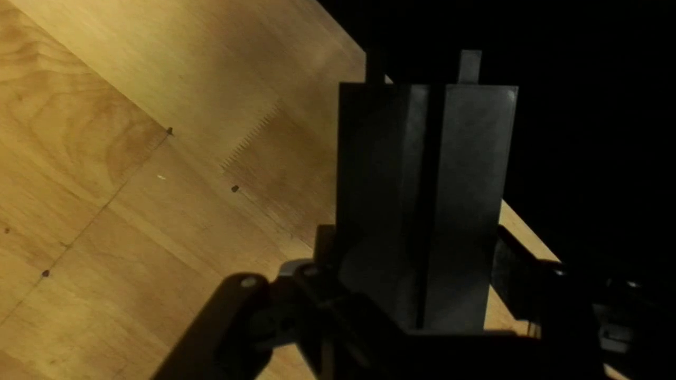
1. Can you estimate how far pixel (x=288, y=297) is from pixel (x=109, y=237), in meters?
Somewhere around 0.254 m.
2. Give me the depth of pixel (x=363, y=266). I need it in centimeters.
I'd say 15.0 cm.
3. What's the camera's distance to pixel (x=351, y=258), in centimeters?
I'd say 15.1 cm.
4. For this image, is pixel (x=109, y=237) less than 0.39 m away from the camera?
yes
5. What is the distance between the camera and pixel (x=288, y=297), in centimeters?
Roughly 11.5 cm from the viewpoint.
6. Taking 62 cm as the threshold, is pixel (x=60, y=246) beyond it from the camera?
no
